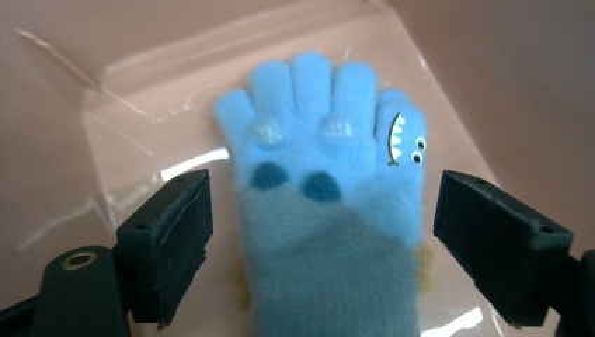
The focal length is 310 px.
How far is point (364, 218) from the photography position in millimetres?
108

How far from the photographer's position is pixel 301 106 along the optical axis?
142 mm

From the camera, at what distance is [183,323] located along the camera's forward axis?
0.132 meters

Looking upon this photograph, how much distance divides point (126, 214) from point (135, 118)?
0.048m

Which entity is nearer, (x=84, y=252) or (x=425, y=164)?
(x=84, y=252)

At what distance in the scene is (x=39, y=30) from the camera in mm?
123

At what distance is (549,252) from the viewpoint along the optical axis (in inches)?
2.48

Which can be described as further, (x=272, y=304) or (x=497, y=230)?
(x=272, y=304)

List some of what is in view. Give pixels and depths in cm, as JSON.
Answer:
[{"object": "fuzzy blue glove", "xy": [323, 141], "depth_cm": 13.7}]

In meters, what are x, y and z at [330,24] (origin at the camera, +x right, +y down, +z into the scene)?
(0.018, -0.080, 0.168)

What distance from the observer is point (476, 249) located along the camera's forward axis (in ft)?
0.254

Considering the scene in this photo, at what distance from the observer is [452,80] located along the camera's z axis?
0.158 meters

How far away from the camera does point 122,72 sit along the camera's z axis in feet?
0.517

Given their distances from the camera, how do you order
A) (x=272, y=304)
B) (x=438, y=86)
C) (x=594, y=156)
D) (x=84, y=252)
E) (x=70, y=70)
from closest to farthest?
(x=84, y=252)
(x=272, y=304)
(x=594, y=156)
(x=70, y=70)
(x=438, y=86)

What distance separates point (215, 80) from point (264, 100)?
0.034 m

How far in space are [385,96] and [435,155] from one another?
39 millimetres

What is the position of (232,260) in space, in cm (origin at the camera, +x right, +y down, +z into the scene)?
(-3.0, 4.2, 13.9)

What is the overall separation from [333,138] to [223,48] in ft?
0.262
